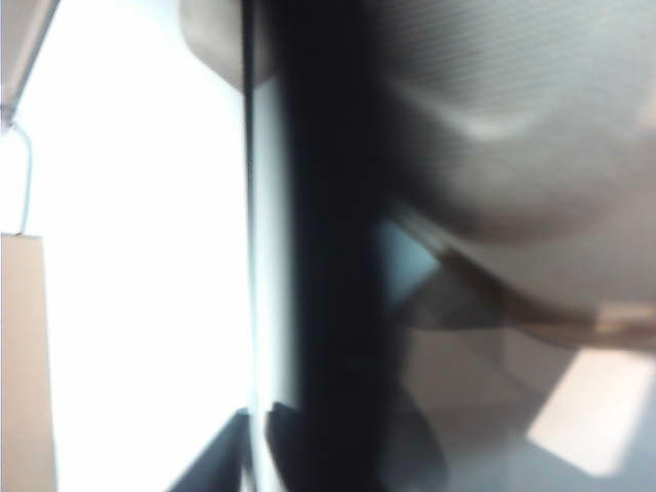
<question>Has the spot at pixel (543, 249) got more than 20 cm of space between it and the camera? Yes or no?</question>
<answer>No.</answer>
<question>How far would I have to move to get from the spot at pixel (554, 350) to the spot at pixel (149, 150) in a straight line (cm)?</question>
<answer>25.1 cm.</answer>
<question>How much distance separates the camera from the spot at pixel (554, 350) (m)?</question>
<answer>0.111 m.</answer>
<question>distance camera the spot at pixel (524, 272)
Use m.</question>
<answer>0.116 m.</answer>
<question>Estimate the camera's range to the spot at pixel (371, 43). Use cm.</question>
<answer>15.9 cm.</answer>
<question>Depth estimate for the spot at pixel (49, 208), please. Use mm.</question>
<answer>416 mm.</answer>
